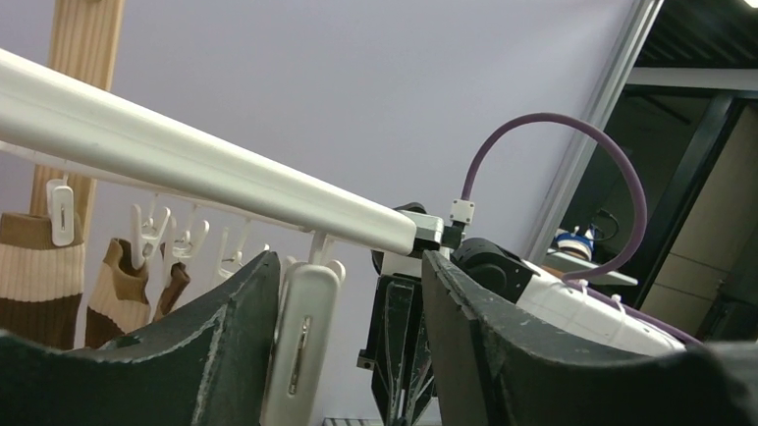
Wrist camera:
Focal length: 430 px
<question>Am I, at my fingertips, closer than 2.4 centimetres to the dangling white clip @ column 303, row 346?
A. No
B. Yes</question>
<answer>A. No</answer>
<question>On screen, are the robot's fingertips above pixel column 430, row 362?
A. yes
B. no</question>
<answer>A. yes</answer>
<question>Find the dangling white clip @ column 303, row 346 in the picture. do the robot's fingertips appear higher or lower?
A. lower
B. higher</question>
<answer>B. higher</answer>
